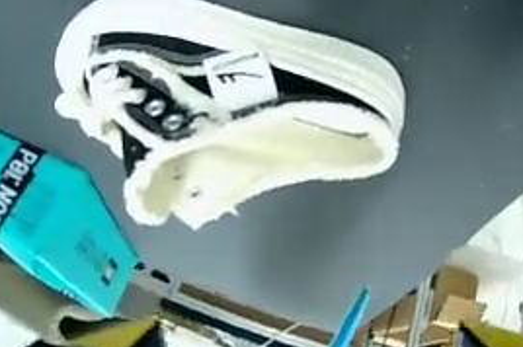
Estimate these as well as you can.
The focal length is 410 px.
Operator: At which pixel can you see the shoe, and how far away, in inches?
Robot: (231, 127), 8.2 inches
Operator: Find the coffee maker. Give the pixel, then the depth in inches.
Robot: I can't see the coffee maker here.
